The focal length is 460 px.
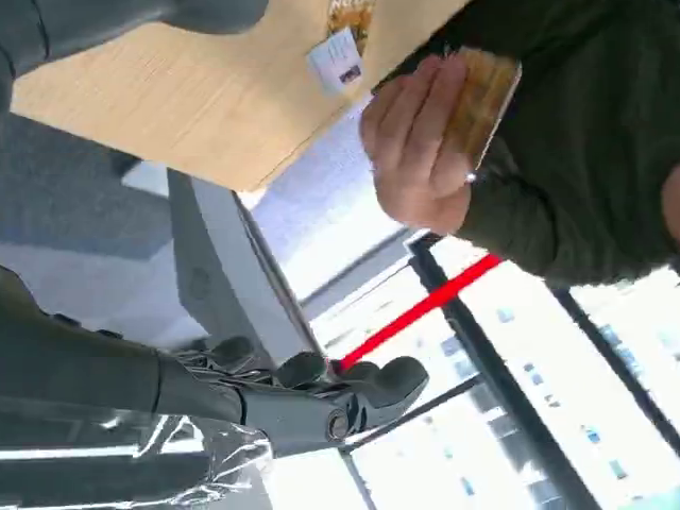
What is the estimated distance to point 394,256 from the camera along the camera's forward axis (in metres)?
3.390

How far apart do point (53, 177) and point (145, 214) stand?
0.398 m

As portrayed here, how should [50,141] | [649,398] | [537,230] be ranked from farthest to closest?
[649,398] > [50,141] > [537,230]

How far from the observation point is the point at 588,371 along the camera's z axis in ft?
8.627

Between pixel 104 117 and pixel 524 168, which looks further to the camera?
pixel 524 168

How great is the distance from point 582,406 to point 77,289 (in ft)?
8.696

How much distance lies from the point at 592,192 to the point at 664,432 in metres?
2.396

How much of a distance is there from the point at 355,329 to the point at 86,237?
7.266 feet

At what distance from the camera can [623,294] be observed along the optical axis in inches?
102.86

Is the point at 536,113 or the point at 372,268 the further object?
the point at 372,268

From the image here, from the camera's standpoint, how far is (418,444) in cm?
316.7

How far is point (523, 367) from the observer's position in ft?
9.201

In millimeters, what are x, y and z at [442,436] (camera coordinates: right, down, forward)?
(674, 1204, 3095)

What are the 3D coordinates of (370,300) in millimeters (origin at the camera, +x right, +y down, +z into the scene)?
(219, 339, 3471)

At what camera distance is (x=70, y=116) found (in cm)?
38.2

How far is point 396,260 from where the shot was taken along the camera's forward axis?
3381 millimetres

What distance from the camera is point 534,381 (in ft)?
9.073

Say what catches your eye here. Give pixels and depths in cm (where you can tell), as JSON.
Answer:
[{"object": "yellowish card", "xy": [481, 92]}, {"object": "small white tag", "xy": [337, 58], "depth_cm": 49.3}]
